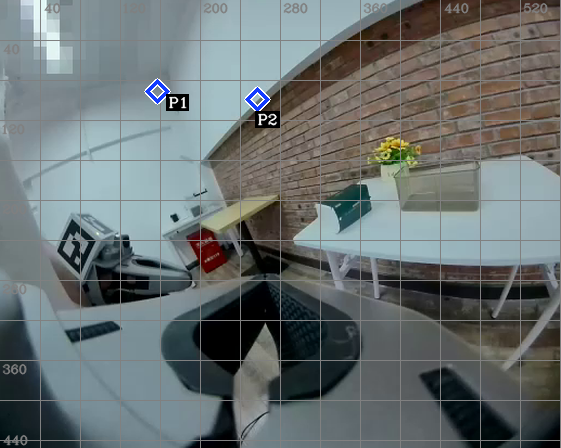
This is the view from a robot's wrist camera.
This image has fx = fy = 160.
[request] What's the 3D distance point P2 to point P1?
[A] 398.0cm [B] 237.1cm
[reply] [B]
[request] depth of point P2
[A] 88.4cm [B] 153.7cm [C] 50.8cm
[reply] [A]
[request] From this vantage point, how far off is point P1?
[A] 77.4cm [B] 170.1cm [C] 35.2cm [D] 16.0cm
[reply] [B]
